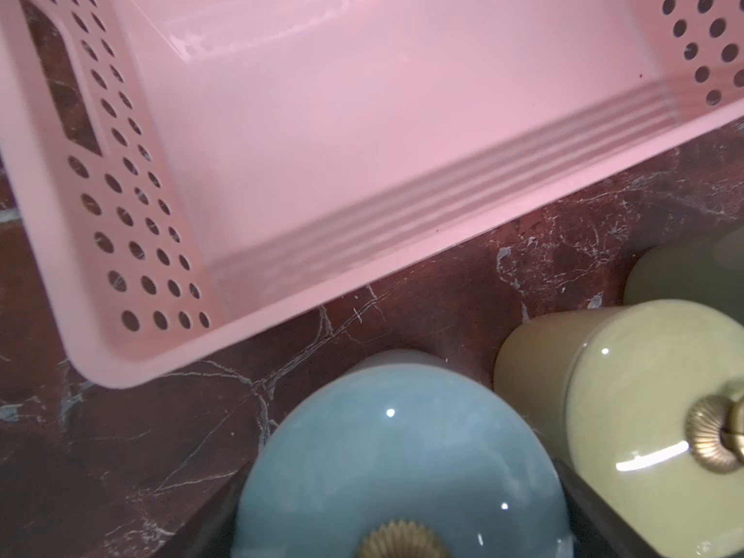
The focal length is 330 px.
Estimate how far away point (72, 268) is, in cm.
10.8
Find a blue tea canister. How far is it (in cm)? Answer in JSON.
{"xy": [391, 453], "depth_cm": 7.2}
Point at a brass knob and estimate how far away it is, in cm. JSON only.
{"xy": [398, 548], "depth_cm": 6.4}
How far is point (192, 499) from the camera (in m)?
0.179
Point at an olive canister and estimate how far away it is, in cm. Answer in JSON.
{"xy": [667, 427], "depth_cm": 10.4}
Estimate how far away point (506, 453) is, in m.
0.075
